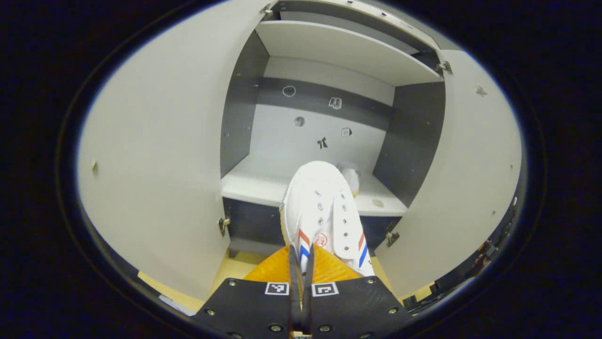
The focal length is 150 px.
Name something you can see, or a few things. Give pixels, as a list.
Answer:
- white canvas sneaker (325, 212)
- hinge (223, 224)
- open shoe cabinet (325, 123)

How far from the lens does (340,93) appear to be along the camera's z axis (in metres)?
0.423

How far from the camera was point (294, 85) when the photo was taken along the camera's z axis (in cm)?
40.4

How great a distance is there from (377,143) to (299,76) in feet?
1.290

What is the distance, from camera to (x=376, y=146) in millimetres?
517

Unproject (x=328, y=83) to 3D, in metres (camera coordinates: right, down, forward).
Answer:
(0.088, -0.323, 0.403)

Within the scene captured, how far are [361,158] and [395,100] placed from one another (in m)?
0.298

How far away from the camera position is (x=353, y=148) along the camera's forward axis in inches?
20.30

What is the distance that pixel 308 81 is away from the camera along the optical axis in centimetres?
39.8

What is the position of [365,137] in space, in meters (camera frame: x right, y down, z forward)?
(0.234, -0.138, 0.500)

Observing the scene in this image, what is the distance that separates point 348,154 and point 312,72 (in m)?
0.350

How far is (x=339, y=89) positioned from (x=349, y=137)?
194mm

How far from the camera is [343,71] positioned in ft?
1.260

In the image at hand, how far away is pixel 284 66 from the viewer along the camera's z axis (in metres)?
0.368

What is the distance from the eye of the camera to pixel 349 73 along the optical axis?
1.271 feet
